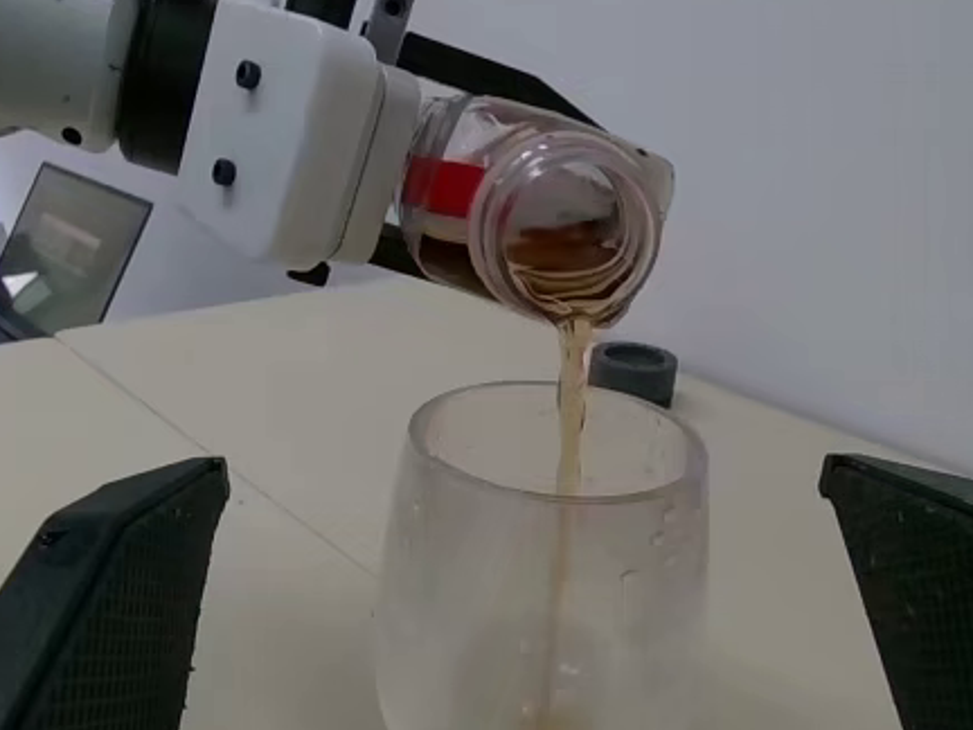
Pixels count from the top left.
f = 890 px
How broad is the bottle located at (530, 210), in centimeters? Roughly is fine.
4 cm
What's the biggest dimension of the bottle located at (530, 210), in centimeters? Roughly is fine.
6 cm
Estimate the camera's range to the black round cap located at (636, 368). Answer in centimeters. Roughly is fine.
64 cm
